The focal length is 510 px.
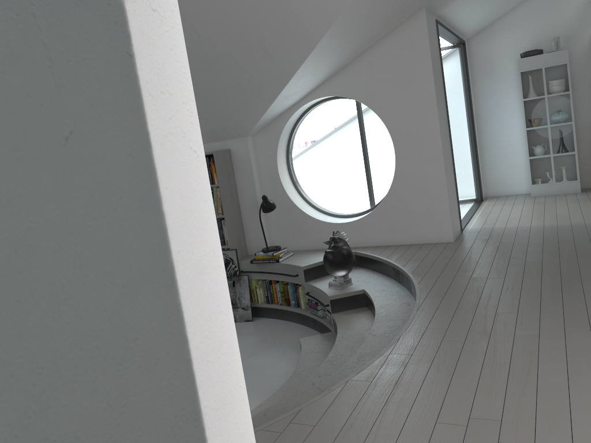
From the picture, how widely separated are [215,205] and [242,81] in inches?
65.6

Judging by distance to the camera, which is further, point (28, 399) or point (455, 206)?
point (455, 206)

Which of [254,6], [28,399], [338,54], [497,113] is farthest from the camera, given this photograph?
[497,113]

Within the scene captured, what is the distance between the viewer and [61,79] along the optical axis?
0.79 metres

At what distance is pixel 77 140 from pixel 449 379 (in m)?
2.32

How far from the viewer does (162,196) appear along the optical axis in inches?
38.1

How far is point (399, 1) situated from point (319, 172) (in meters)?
21.9

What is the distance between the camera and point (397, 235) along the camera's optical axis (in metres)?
5.73

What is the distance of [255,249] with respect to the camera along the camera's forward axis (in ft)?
21.1

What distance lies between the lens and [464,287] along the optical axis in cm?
395

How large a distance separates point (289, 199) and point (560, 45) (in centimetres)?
459

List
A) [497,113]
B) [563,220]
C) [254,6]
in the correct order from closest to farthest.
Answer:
1. [254,6]
2. [563,220]
3. [497,113]

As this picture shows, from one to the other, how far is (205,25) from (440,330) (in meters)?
3.18

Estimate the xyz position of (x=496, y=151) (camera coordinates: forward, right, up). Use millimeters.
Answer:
(7948, 3116, 842)

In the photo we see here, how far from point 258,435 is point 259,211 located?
3681 mm

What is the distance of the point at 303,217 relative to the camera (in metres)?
6.21

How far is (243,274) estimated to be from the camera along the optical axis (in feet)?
20.2

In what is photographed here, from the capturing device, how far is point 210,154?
6.42 metres

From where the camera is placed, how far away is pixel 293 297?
5.78 metres

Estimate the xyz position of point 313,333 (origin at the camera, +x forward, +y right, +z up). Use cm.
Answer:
(538, 18, -134)

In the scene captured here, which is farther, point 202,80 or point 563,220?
point 563,220

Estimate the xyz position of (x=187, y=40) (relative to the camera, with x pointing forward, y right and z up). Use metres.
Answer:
(4.68, -0.99, 1.52)

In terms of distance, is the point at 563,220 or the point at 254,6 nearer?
the point at 254,6
